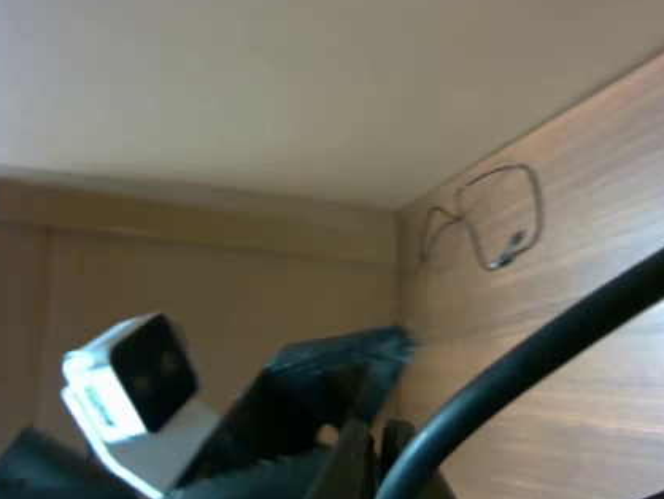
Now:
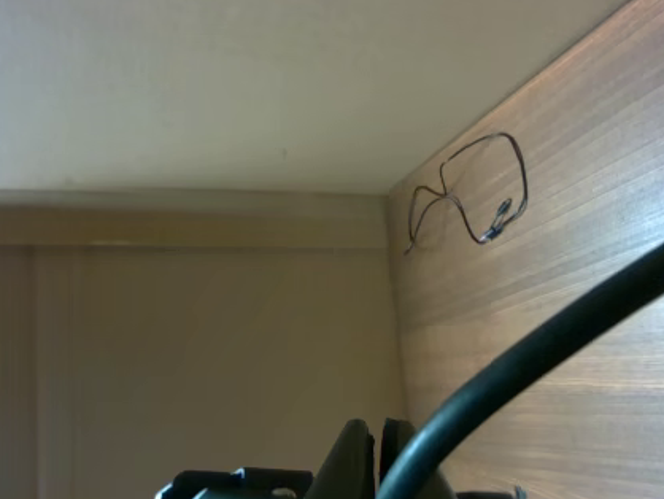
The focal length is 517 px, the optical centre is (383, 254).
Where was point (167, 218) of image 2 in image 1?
[185, 212]
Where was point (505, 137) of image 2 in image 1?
[525, 170]
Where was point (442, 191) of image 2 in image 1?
[456, 215]
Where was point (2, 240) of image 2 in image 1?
[24, 218]
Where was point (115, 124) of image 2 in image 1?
[148, 119]
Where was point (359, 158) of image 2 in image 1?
[379, 173]
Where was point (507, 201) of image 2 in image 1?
[520, 232]
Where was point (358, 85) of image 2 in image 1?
[388, 105]
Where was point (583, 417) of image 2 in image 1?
[575, 452]
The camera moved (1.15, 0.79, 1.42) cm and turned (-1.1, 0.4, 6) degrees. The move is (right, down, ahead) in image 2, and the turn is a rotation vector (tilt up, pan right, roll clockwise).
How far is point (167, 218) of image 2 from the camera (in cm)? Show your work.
Match in image 1: (185, 212)
Lens distortion: small
Corrected for the turn = (185, 212) rotated by (1.1, -0.4, -6) degrees = (177, 223)
Shift in x = 177 - 167 = 10 px
Pixels from centre = 177 - 383 = -206 px
Depth = (focal length · move right - pixels from centre · move ahead) / shift = (517 · 1.15 - (-206) · 1.42) / 10 = (594.55 - (-292.52)) / 10 = 887.07 / 10 = 88.7 cm
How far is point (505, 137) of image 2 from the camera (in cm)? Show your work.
Match in image 1: (525, 170)
Lens distortion: small
Corrected for the turn = (525, 170) rotated by (1.1, -0.4, -6) degrees = (512, 146)
Shift in y = 146 - 137 = 9 px, too small to triangulate
Estimated depth ≈ 68.7 cm
